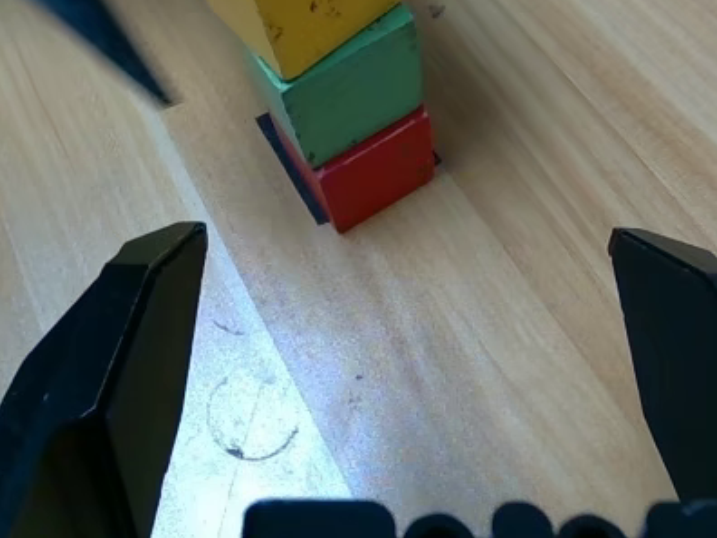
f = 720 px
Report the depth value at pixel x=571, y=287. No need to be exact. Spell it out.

Twenty-two centimetres

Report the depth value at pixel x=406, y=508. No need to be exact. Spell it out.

Twenty-one centimetres

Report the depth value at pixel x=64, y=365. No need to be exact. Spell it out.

Nine centimetres

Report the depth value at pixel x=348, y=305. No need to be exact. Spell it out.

Twenty-three centimetres

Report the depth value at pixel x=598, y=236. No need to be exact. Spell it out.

Twenty-three centimetres

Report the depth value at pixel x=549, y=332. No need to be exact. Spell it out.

Twenty-two centimetres

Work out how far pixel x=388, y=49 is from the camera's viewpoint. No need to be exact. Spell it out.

Eighteen centimetres

